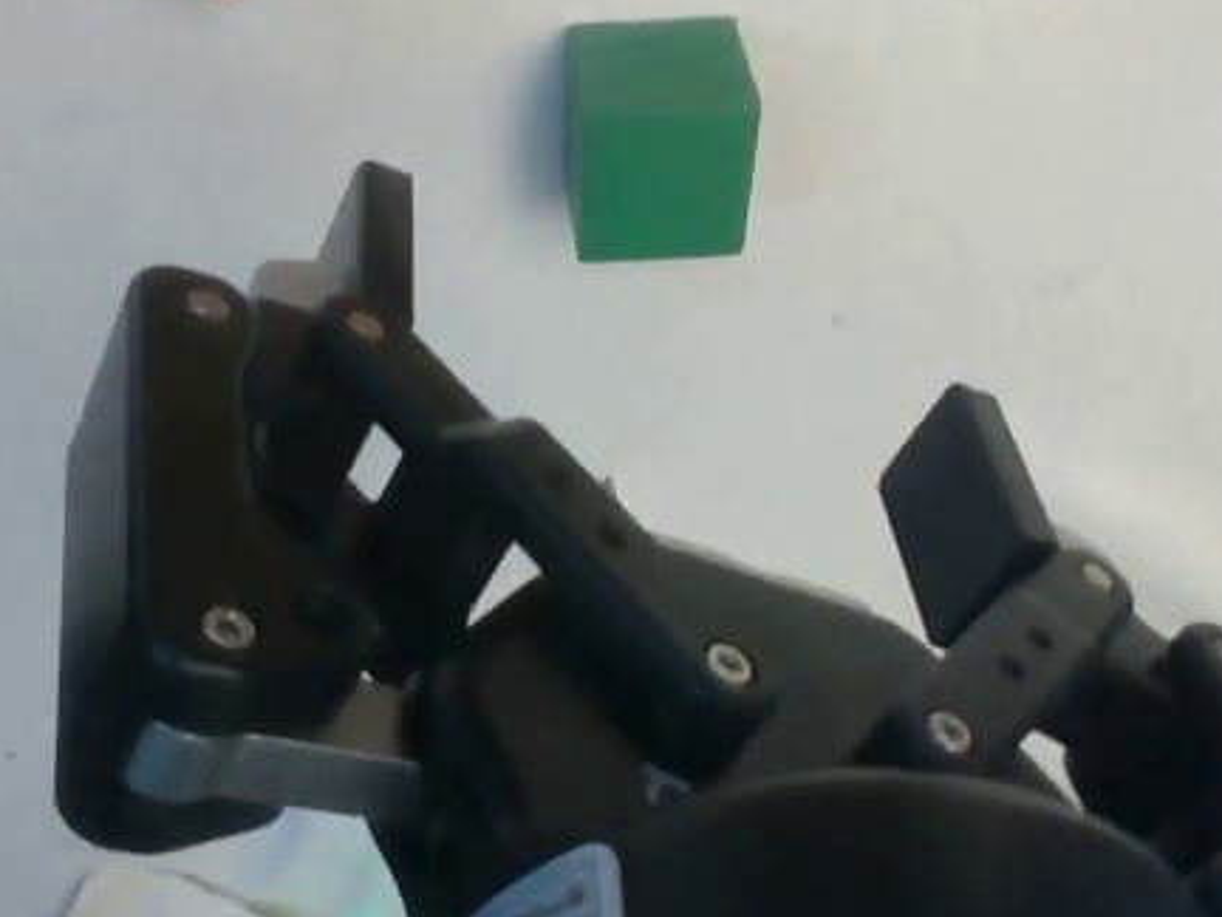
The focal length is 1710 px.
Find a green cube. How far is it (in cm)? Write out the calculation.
Pixel: (663, 103)
Endpoints: (662, 22), (666, 256)
Span in the image = √((666 − 662)² + (256 − 22)²) = 234 px
Physical span ≈ 6.7 cm
Distance = focal length × physical span / span in the image = 1710 × 6.7 / 234 = 49.0 cm
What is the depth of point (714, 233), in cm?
49.6
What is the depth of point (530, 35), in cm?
50.5
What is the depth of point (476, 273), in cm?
56.4
